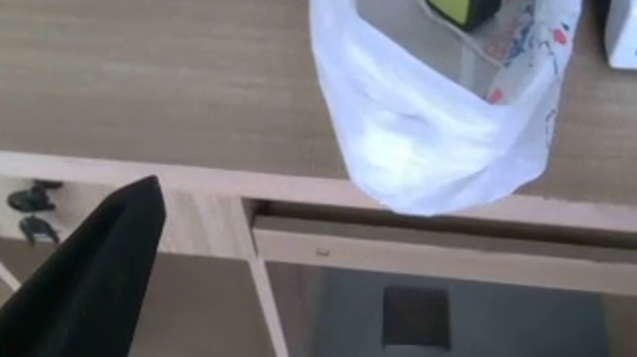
What's the z-distance of pixel (614, 260) from the camera? Roughly is fine. Spell it out.
Forty-nine centimetres.
What's the distance between pixel (159, 143) and pixel (247, 78)? Roughly is fine. Spell it out.
Eight centimetres.
What distance separates pixel (247, 78) from the camera? Roughly is fine. Spell it out.
Forty-seven centimetres.
From where this photo was taken, how far away is pixel (550, 211)? Roughly is fine. Spell it out.
Forty-one centimetres.
Which is farther away in this picture, pixel (380, 215) or pixel (159, 143)?
Pixel (380, 215).
Along the viewing direction, how far away is pixel (80, 139)? Roughly is fine. Spell it out.
Forty-four centimetres.
